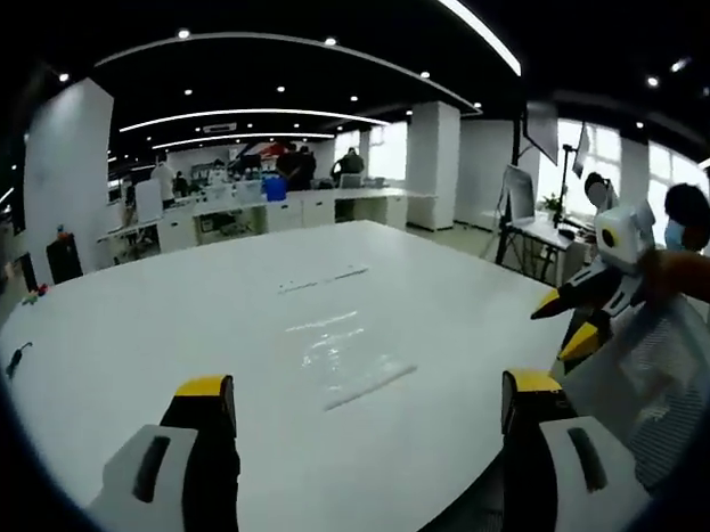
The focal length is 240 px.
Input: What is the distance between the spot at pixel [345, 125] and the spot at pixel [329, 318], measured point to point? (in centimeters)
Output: 719.0 centimeters
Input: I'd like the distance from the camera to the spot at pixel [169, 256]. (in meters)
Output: 0.861 meters
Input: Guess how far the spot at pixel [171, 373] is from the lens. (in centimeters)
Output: 30.5 centimeters
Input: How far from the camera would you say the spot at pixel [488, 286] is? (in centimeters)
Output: 64.8 centimeters
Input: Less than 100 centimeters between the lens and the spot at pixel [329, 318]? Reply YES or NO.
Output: YES
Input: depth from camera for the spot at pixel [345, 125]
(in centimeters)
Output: 629.3 centimeters
